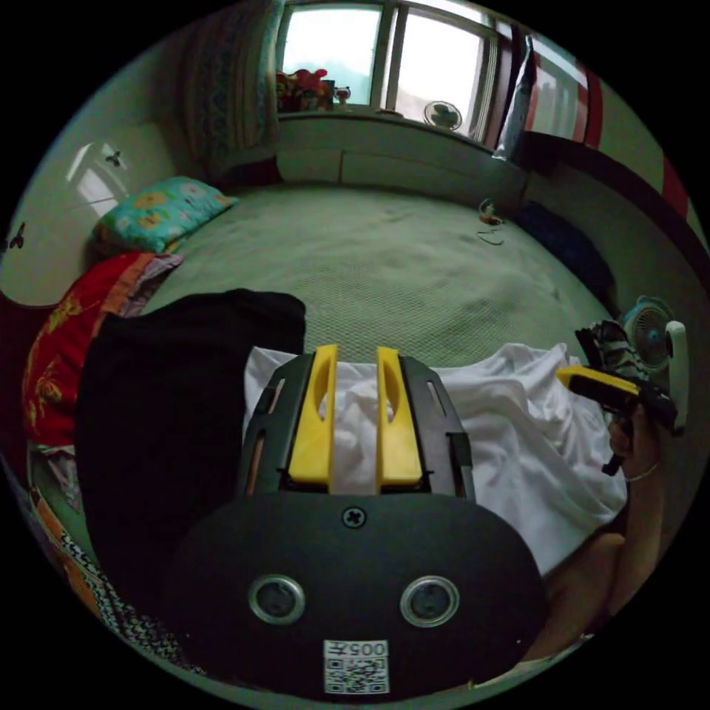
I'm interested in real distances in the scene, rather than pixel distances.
Distance, the spot at pixel column 513, row 489 to the spot at pixel column 247, row 323? Answer in a sentence.
The spot at pixel column 247, row 323 lies at a distance from the spot at pixel column 513, row 489 of about 456 millimeters.

What depth does the camera see the spot at pixel column 513, row 489 at? Answer in a sentence.
The camera is separated from the spot at pixel column 513, row 489 by 230 millimeters.

The spot at pixel column 425, row 356 and the spot at pixel column 200, row 241: which is further from the camera? Answer in a sentence.
Of the spot at pixel column 425, row 356 and the spot at pixel column 200, row 241, the one farther from the camera is the spot at pixel column 200, row 241.

which of the spot at pixel column 302, row 252 and the spot at pixel column 247, row 323 does the camera see from farther away
Answer in a sentence.
Comparing the spot at pixel column 247, row 323 and the spot at pixel column 302, row 252, the more distant object is the spot at pixel column 302, row 252.

The spot at pixel column 245, row 353 or the spot at pixel column 487, row 205: which one is nearer the camera? Answer in a sentence.
Checking the spot at pixel column 245, row 353 against the spot at pixel column 487, row 205, the one with less depth is the spot at pixel column 245, row 353.

Based on this photo, what's the distance between the spot at pixel column 200, row 241 and the spot at pixel column 487, row 205? Answer in a sentence.
The actual distance between the spot at pixel column 200, row 241 and the spot at pixel column 487, row 205 is close to 1604 millimeters.

